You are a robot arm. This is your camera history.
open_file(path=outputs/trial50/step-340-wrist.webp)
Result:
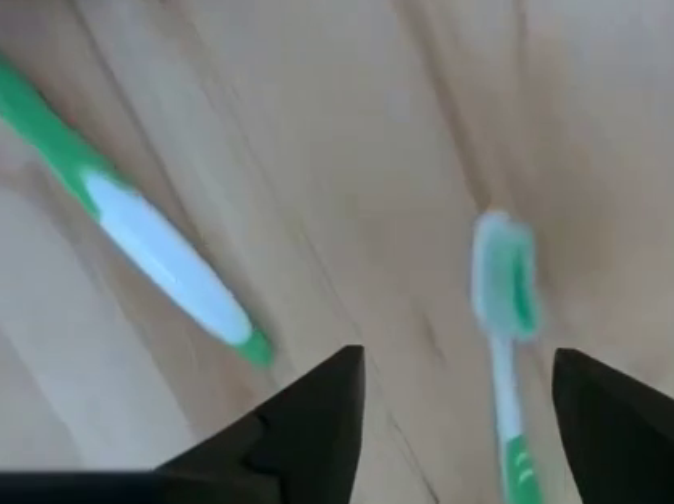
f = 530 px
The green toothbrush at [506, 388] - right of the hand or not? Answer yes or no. yes
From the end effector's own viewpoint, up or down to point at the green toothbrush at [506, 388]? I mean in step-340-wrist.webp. down
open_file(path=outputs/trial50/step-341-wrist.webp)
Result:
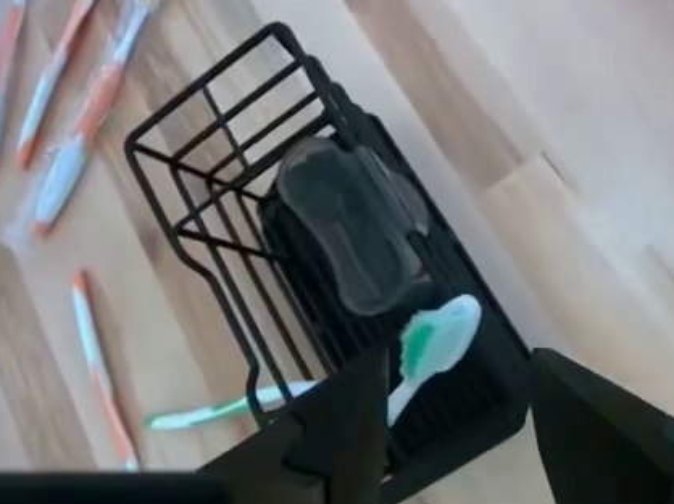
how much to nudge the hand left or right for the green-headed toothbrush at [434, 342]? 0.4 centimeters to the left
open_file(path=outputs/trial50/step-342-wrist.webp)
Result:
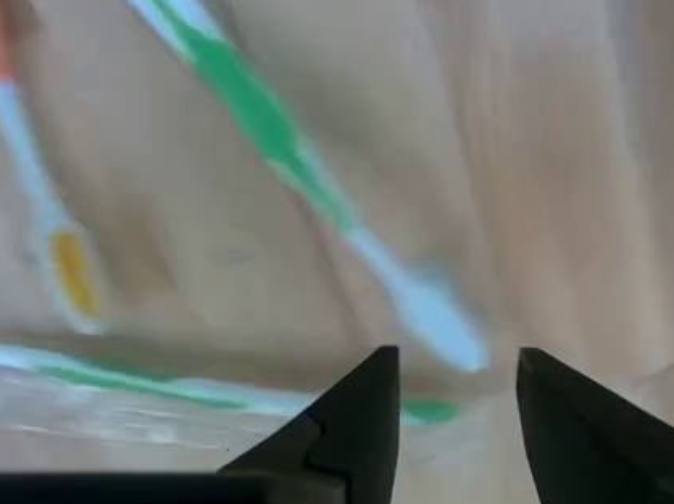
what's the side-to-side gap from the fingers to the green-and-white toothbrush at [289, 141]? 4.2 centimeters to the left
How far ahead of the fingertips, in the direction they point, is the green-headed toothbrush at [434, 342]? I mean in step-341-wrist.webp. ~3.0 centimeters
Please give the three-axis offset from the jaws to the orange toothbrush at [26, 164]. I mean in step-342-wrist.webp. 11.0 centimeters to the left, 3.6 centimeters up, 4.1 centimeters forward
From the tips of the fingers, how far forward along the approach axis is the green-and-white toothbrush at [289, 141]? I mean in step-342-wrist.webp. ~4.4 centimeters
